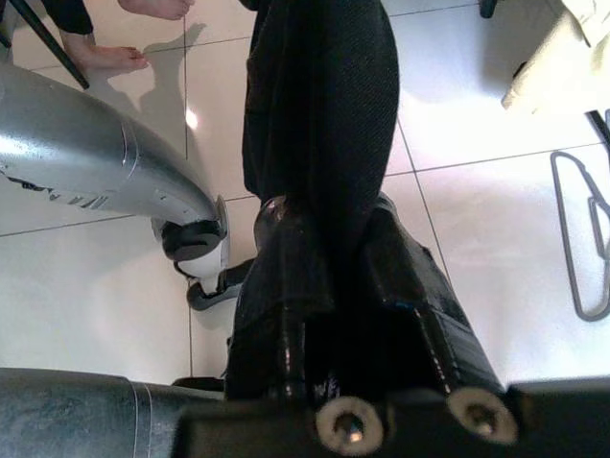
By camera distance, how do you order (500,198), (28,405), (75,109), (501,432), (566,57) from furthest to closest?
(500,198) → (566,57) → (75,109) → (28,405) → (501,432)

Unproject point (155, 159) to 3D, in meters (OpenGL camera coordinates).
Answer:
(-0.145, 0.067, -0.372)

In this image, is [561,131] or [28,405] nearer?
[28,405]

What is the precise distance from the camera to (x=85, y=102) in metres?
0.316

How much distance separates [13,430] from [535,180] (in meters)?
0.971

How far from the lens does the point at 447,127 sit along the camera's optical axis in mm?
953

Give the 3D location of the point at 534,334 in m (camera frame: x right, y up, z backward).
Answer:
(0.437, -0.201, -0.731)

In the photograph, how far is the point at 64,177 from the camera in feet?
1.028

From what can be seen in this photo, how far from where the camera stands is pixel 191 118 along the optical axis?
0.989 meters

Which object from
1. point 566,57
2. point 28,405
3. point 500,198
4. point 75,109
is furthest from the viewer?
point 500,198

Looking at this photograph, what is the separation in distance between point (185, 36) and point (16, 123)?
1.021 meters

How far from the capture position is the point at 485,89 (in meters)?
0.989

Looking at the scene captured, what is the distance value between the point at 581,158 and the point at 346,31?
1.036 metres

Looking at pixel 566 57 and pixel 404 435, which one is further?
pixel 566 57

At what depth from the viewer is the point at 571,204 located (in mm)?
833

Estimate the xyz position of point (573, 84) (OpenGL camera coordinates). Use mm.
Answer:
(469, 252, -666)

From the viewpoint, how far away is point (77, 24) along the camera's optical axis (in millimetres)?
920

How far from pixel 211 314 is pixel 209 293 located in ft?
0.242

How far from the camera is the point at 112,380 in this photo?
10.62 inches

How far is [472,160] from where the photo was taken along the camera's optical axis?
90.6 cm

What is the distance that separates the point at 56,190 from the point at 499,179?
864 millimetres

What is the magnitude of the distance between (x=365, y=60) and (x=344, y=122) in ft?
0.035
